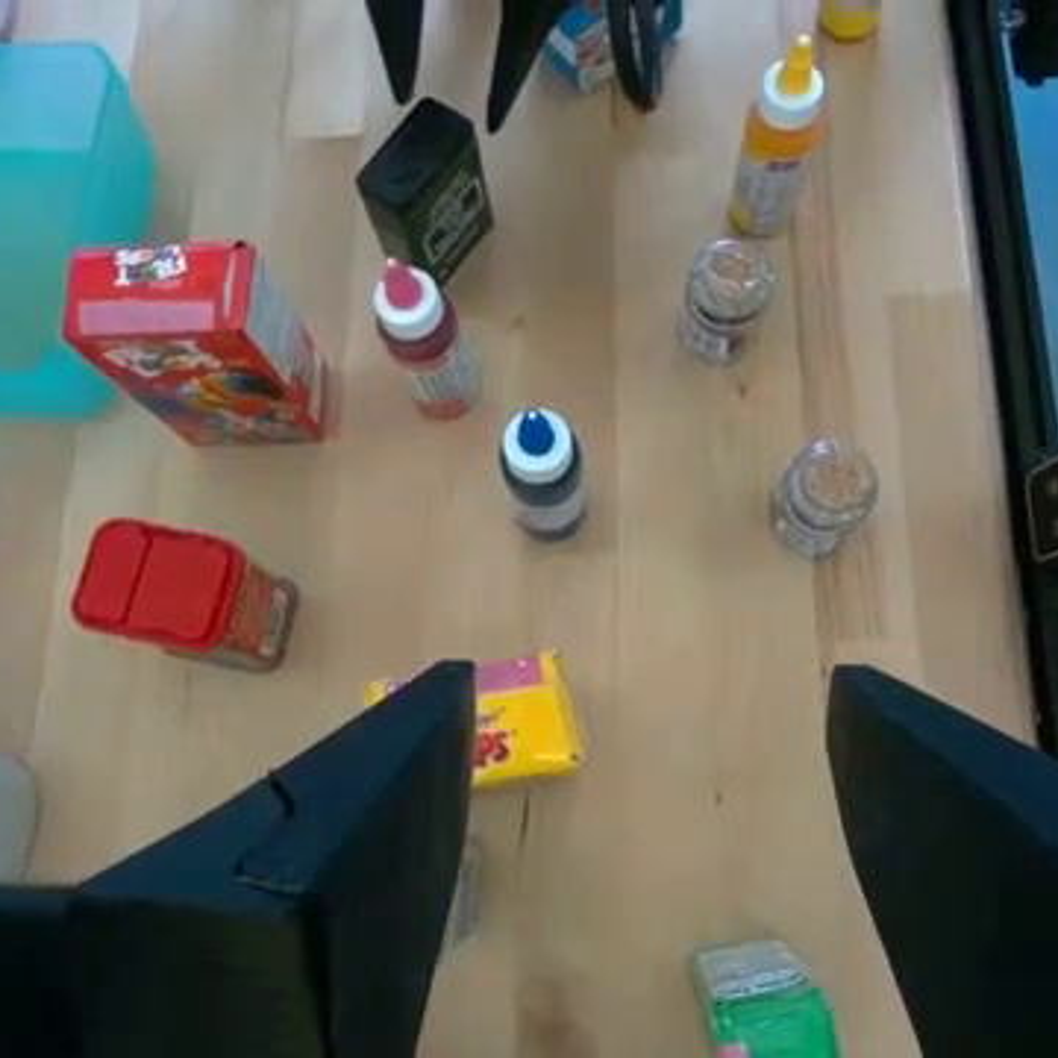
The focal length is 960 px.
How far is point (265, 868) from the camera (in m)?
0.061
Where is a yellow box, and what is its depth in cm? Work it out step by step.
Position in the image: (515, 715)
Opposite edges: (510, 661), (531, 777)
Apparent size = √((531 - 510)² + (777 - 661)²) = 118 px
Physical size ≈ 3.9 cm
Distance = focal length · physical size / apparent size = 960 · 3.9 / 118 = 31.7 cm
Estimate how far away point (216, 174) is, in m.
0.534
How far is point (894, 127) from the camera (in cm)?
52.0
